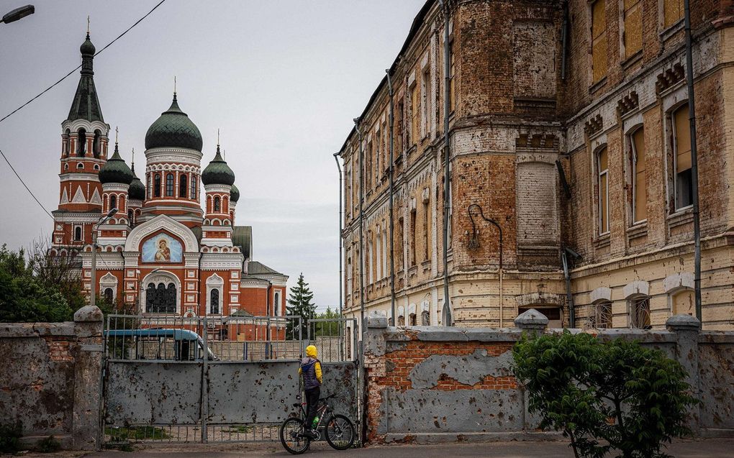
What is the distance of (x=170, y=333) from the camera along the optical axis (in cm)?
1733

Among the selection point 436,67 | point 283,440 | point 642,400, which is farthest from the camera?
point 436,67

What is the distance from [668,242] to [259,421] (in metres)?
9.13

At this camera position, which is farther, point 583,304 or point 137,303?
point 137,303

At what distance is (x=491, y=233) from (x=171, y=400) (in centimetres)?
1099

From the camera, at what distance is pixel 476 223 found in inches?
900

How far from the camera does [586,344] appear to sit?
10.0 meters

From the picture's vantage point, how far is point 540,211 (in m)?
23.0

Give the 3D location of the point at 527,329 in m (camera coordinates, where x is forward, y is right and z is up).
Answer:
(14.58, 2.75, -1.73)

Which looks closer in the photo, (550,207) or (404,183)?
(550,207)

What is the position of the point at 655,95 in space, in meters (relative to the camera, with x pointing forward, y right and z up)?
(18.14, 6.15, 2.84)

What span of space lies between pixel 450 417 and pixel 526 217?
985cm

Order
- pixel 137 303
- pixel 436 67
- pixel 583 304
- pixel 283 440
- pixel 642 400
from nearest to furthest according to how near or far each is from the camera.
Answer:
1. pixel 642 400
2. pixel 283 440
3. pixel 583 304
4. pixel 436 67
5. pixel 137 303

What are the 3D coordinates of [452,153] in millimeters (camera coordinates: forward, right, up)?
(23781, 2407, 2115)

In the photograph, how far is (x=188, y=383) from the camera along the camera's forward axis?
1454cm

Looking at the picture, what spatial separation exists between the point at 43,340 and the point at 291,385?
13.8 ft

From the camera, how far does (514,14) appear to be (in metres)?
23.0

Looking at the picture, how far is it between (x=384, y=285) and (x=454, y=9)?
14.4 metres

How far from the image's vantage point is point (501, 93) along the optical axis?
22984 mm

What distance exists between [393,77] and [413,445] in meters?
21.7

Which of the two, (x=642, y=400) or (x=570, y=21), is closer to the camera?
(x=642, y=400)

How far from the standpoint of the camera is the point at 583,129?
22.0m

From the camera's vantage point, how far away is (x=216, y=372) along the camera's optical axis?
14.6 meters
